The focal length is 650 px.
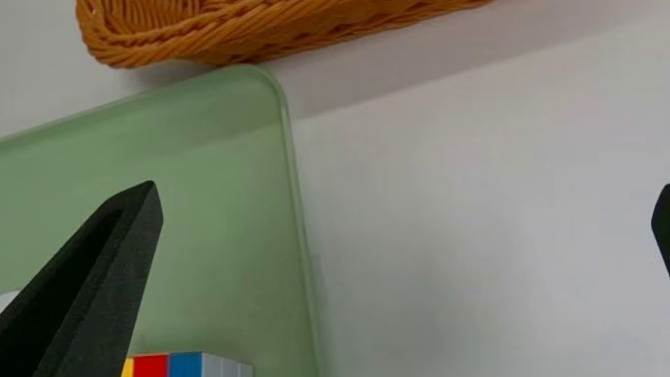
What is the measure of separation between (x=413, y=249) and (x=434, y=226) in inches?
0.65

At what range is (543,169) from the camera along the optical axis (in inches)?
13.33

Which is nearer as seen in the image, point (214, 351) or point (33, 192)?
point (214, 351)

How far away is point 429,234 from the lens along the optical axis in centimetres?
34.4

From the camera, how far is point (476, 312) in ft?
1.059

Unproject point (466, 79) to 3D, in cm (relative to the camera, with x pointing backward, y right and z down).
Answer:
(-37.0, 7.5, -6.1)

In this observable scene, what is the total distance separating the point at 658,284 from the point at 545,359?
0.212 feet

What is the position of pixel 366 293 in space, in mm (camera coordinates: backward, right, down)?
(-343, 17, 57)

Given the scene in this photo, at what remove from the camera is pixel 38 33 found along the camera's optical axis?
48.4 centimetres

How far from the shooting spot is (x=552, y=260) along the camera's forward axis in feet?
1.053

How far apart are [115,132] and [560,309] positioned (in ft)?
0.967

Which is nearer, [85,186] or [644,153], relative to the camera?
[644,153]

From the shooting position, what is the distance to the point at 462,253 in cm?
33.5

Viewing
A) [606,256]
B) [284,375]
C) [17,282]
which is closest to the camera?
[606,256]

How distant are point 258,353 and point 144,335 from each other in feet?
0.239

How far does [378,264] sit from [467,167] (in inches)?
2.82

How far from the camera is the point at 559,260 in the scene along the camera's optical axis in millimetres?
320

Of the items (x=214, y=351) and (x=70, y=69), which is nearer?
(x=214, y=351)

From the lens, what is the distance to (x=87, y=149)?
0.431 metres

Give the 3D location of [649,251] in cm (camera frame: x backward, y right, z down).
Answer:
(-30.9, 15.3, 3.1)

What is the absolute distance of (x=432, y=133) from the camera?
0.364 metres

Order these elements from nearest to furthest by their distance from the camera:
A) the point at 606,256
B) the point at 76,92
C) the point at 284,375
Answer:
the point at 606,256
the point at 284,375
the point at 76,92
